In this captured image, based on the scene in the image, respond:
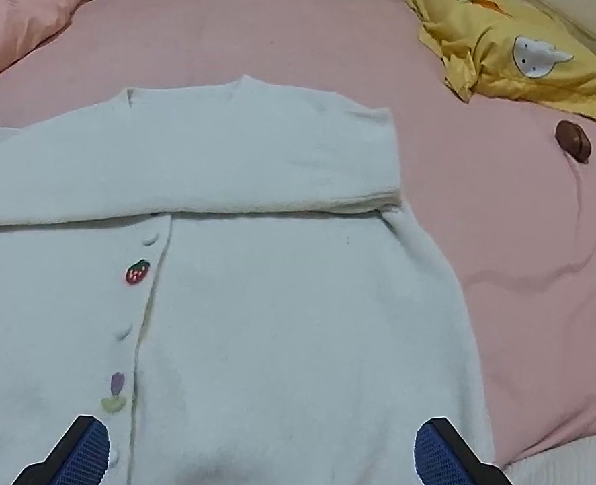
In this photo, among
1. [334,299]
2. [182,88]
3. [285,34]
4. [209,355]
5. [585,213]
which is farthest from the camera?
[285,34]

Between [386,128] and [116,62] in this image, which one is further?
[116,62]

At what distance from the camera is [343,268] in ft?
1.02

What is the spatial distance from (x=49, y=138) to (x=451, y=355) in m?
0.48

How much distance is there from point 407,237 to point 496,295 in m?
0.09

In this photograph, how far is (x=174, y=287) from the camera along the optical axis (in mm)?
291

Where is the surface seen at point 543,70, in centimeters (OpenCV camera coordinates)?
(40.0, -29.4, 54.7)

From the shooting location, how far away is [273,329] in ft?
0.90

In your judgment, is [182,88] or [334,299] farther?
[182,88]

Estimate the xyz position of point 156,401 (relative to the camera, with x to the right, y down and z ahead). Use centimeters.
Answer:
(-8.5, 9.4, 22.6)

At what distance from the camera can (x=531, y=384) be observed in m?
0.25

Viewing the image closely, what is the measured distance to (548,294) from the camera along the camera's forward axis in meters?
0.32

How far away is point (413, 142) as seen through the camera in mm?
458

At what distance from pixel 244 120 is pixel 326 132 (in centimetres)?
9.2

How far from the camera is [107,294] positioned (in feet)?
0.93

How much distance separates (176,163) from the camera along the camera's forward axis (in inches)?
15.36

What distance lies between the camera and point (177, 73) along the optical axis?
1.808 ft

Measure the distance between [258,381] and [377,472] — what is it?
93 millimetres

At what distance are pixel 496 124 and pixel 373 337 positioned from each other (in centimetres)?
40.9

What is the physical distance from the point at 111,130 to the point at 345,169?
0.885ft

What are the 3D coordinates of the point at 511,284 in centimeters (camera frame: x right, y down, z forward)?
(18.5, 2.9, 32.2)

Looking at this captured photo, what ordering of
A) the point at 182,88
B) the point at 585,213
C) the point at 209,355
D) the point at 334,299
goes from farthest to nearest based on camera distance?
the point at 182,88
the point at 585,213
the point at 334,299
the point at 209,355
